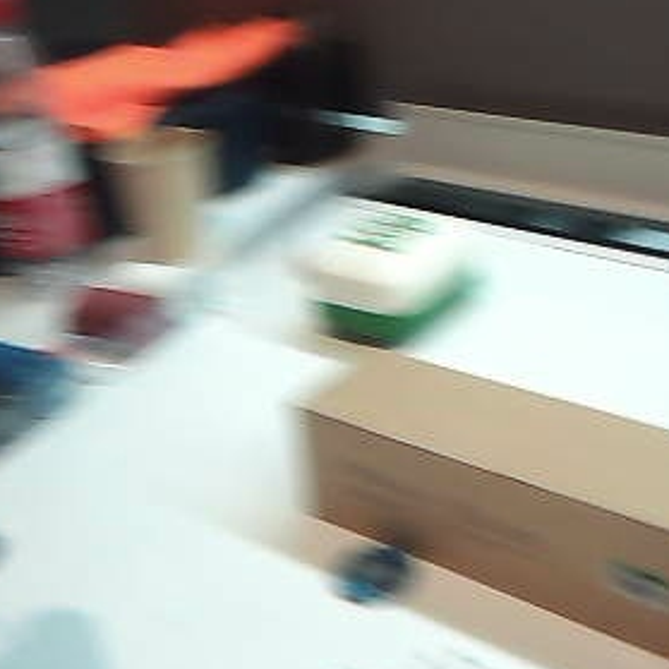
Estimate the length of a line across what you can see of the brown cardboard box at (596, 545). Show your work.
Real span: about 8.8 cm
Endpoints: (575, 619), (631, 423)
Span in the image = sqrt((631 - 575)^2 + (619 - 423)^2) = 204 px
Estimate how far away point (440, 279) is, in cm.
71.0
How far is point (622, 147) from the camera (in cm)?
86.1
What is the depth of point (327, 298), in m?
0.713
